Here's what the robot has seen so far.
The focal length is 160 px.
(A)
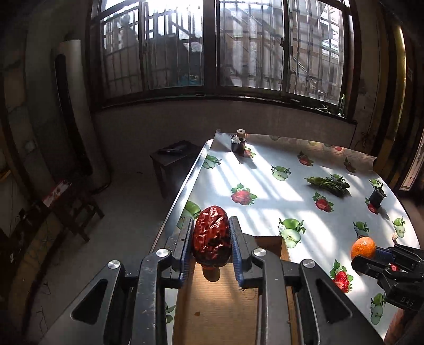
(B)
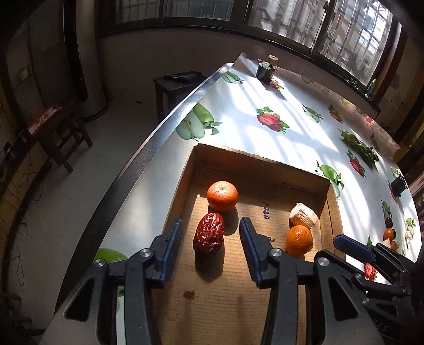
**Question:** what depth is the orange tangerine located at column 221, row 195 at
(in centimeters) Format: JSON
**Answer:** {"result_cm": 16}

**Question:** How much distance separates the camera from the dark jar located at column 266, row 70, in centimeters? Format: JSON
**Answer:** {"result_cm": 42}

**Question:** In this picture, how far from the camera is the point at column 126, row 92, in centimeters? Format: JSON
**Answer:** {"result_cm": 139}

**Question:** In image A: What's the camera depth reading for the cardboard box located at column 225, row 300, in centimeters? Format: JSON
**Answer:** {"result_cm": 24}

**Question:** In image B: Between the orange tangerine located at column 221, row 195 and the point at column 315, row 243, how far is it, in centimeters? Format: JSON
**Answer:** {"result_cm": 15}

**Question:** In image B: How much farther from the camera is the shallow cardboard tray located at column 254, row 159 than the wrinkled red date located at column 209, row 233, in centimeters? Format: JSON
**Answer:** {"result_cm": 5}

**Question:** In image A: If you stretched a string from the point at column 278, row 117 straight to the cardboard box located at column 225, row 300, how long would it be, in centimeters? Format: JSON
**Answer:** {"result_cm": 128}

